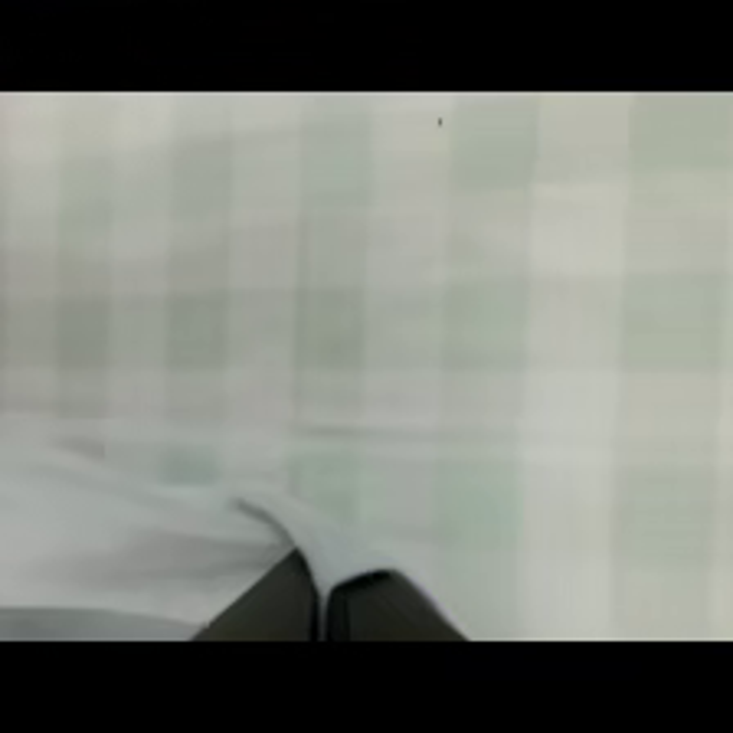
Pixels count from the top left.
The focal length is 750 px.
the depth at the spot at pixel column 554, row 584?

Approximately 33.1 cm.

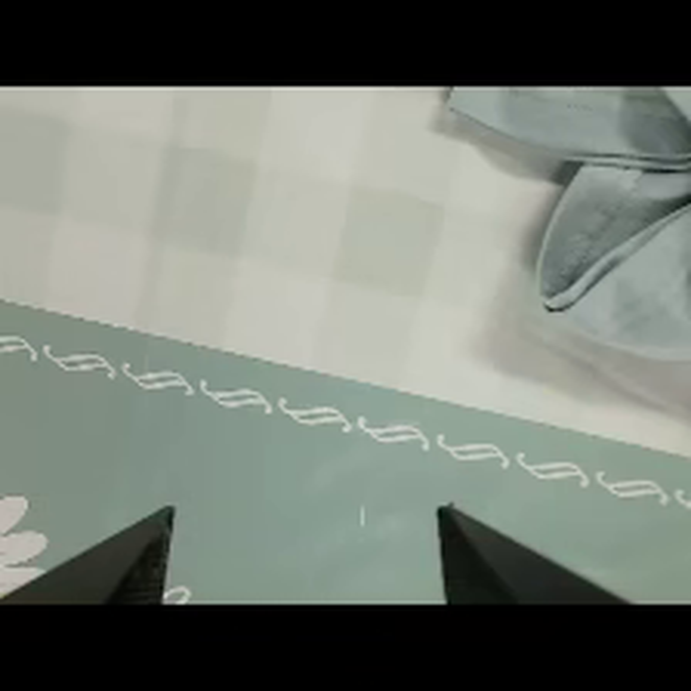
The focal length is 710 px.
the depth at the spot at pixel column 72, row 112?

Approximately 29.0 cm.

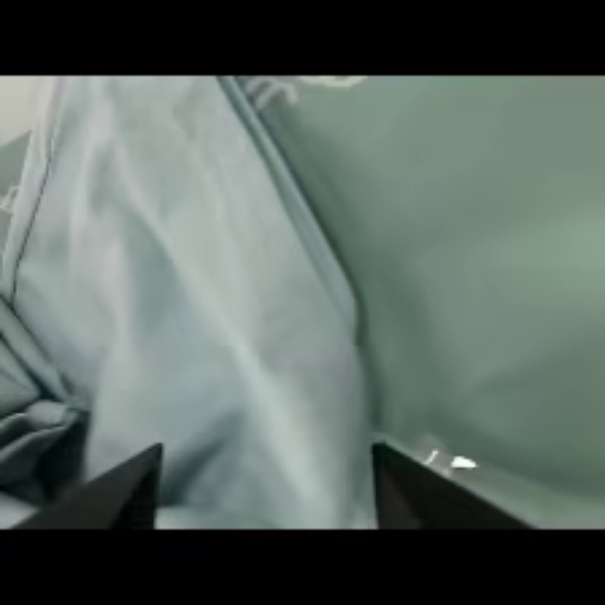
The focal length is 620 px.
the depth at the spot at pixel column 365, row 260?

Approximately 15.1 cm.

